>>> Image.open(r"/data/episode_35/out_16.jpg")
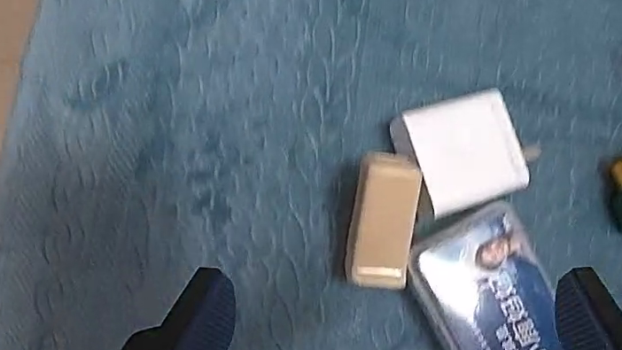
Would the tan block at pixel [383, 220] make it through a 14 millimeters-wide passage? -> no
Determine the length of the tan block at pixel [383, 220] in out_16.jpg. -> roughly 61 millimeters
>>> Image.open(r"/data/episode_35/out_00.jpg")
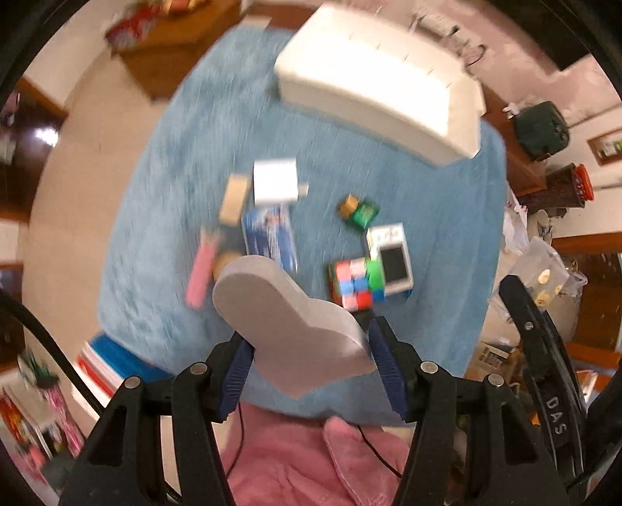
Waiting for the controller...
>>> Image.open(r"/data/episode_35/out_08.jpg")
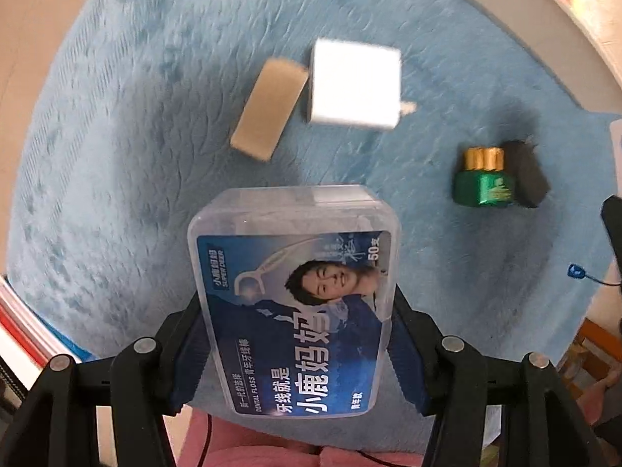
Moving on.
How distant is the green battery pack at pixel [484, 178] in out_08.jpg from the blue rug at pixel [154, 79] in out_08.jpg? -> roughly 241 millimeters
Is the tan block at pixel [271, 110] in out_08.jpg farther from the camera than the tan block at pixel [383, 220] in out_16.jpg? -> no
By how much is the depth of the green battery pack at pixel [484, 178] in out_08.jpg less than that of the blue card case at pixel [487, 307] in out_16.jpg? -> 59 millimeters
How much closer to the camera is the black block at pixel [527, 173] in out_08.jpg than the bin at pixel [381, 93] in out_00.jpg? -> 144 millimeters
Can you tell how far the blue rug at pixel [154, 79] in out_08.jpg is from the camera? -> roughly 193 millimeters
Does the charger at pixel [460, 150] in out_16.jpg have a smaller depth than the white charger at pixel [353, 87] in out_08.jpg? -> no
